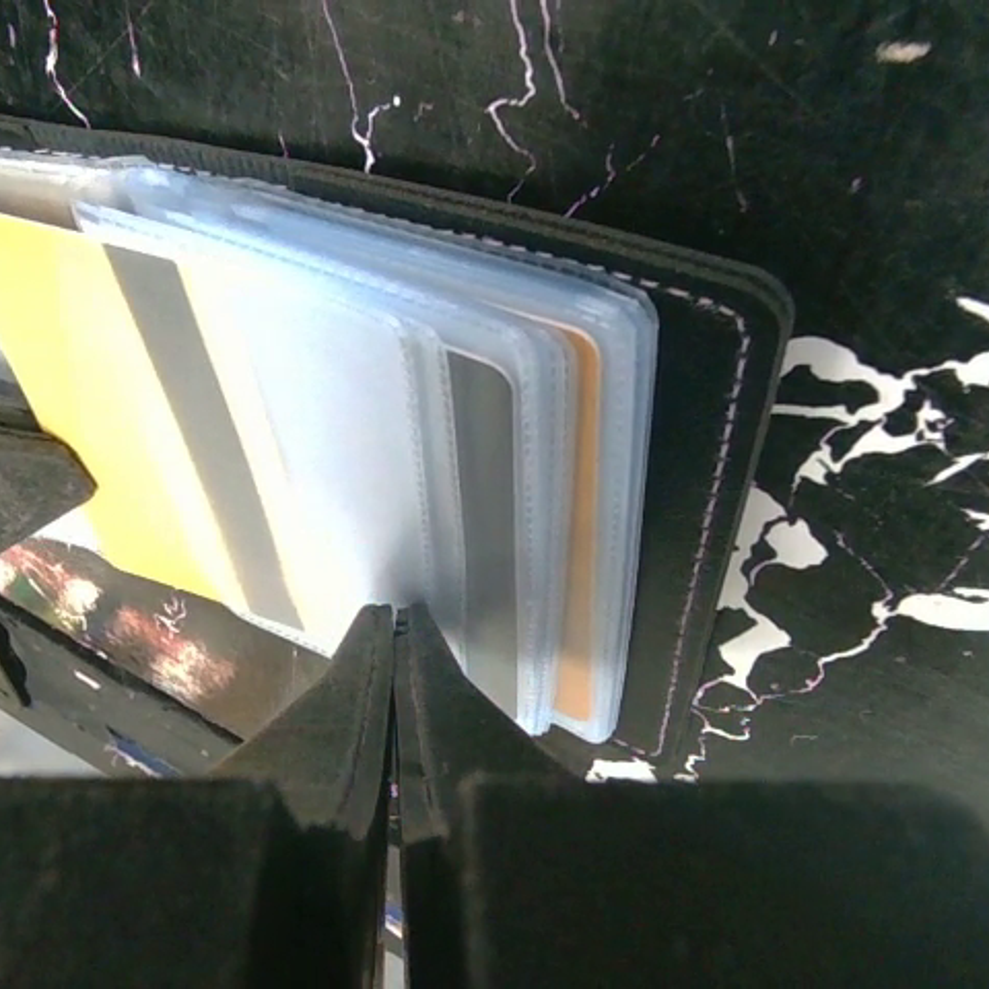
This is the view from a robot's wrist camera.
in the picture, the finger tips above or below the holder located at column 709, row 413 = below
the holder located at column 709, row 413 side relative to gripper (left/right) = right
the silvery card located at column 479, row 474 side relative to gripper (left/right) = right
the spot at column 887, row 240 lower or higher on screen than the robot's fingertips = higher
